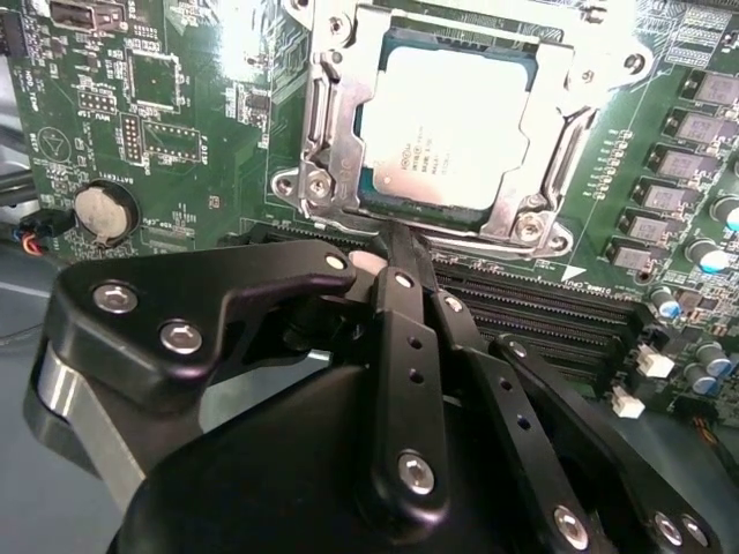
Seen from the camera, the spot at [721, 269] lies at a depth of 15.1 cm.
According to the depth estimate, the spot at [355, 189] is 14.9 cm from the camera.
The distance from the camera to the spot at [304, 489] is 6.1 cm.
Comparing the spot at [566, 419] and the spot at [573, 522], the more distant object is the spot at [566, 419].
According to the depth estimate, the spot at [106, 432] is 6.4 cm from the camera.
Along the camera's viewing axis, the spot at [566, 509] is 6.8 cm out.
